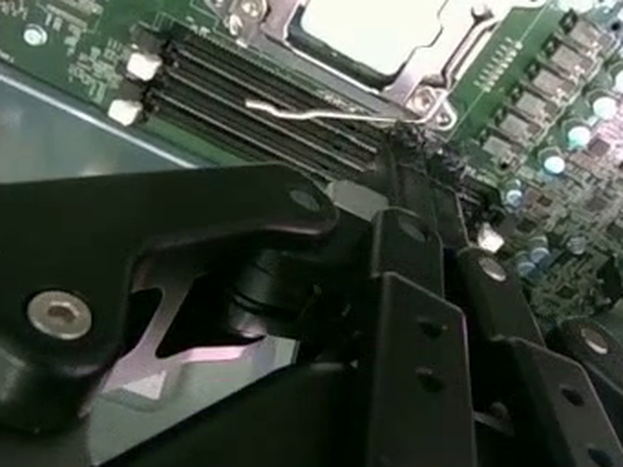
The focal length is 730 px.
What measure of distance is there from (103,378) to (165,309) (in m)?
0.026

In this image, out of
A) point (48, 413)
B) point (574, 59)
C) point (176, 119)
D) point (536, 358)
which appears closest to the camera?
point (48, 413)

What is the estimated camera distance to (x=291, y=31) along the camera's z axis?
0.826 ft

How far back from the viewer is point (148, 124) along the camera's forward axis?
28.3 cm

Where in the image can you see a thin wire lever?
(318, 114)

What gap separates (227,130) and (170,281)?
0.633ft

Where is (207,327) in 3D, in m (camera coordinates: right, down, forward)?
(-0.015, 0.014, 0.109)

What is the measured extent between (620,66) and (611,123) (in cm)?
2.5

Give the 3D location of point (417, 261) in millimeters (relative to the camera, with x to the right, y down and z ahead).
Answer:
(16, 4, 112)

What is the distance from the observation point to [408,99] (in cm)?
26.4

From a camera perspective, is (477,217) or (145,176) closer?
(145,176)

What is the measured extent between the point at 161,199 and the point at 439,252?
0.151ft

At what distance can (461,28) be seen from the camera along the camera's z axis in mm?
244

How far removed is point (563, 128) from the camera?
0.269m

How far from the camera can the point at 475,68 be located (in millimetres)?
260

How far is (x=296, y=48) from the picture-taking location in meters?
0.256

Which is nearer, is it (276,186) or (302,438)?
(302,438)

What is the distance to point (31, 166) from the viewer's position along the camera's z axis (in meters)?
0.246
